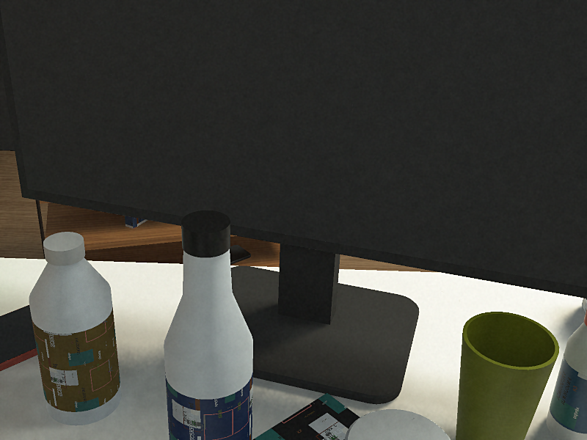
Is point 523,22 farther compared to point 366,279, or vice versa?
point 366,279

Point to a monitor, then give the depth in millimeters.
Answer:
(318,149), 629 millimeters

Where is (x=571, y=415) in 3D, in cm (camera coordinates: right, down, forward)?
(22.9, 16.1, 59.2)

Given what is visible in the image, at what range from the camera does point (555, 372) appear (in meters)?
0.686

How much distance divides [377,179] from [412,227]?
5.4cm

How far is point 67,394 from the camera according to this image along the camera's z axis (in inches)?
23.10

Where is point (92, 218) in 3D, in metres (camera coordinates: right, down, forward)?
(-0.520, -0.005, 1.868)

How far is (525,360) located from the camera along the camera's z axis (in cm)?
57.4

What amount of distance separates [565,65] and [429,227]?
17.5 cm

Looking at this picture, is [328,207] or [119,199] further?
[119,199]

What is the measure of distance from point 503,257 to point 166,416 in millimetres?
321

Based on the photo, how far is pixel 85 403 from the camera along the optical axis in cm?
59.4

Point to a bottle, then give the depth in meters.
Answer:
[75,334], 0.560 meters

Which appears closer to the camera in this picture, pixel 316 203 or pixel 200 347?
pixel 200 347

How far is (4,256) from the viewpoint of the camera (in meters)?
2.486

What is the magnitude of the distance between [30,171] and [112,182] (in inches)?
3.66

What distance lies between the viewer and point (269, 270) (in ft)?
2.650

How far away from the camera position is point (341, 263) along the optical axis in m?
2.525

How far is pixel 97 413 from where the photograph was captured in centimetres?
60.4
